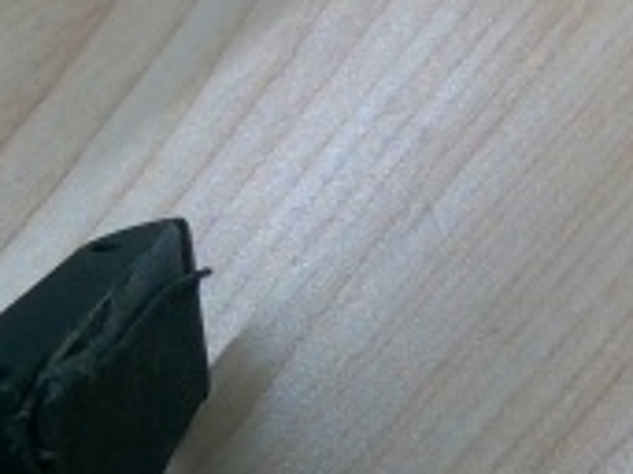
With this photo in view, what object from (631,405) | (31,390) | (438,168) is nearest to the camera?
(31,390)

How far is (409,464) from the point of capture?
0.315 feet

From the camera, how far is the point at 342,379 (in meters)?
0.103

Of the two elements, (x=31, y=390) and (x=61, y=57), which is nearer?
(x=31, y=390)

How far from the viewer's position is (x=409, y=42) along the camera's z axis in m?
0.126

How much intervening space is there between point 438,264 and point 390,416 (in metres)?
0.022

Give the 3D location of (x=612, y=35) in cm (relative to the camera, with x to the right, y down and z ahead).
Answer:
(4.6, -3.1, 12.1)

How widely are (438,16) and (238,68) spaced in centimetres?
3.2

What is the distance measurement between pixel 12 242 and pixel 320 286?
0.044 meters

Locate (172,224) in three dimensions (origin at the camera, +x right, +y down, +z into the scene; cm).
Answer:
(-1.5, -0.1, 9.1)

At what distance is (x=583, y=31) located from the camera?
0.400 feet

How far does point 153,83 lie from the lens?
0.129 metres

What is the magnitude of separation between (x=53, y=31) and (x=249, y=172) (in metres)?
0.042

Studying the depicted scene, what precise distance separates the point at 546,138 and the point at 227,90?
1.90 inches

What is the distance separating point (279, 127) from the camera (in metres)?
0.122

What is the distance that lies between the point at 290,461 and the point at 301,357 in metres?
0.013

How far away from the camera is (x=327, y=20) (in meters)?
0.130

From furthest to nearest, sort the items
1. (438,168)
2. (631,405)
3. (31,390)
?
(438,168)
(631,405)
(31,390)

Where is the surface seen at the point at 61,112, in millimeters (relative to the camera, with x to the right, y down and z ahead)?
(-37, -18, 129)

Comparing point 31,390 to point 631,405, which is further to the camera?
point 631,405

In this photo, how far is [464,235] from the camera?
0.109 meters

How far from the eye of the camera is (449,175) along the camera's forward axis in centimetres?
11.4

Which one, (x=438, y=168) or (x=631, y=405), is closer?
(x=631, y=405)
